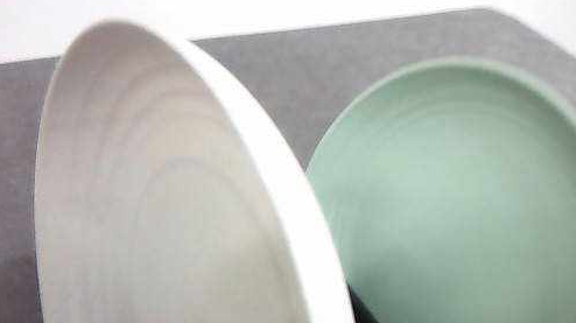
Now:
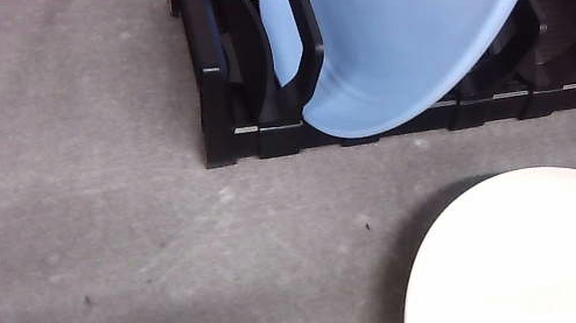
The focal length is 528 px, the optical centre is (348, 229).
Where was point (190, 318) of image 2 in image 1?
out of view
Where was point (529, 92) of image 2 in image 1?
out of view
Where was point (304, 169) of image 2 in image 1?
out of view
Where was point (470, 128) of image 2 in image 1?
out of view
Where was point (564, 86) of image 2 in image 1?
out of view
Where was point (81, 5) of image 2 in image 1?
out of view
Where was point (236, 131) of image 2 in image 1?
out of view
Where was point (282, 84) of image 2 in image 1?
out of view
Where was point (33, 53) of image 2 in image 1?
out of view
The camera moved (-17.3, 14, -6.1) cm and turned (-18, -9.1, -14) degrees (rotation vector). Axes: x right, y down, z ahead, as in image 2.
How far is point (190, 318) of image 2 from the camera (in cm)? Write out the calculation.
Match in image 1: out of view, so can't triangulate
Estimated depth ≈ 26.1 cm
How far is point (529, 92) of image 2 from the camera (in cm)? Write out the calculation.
Match in image 1: out of view, so can't triangulate
Estimated depth ≈ 33.6 cm
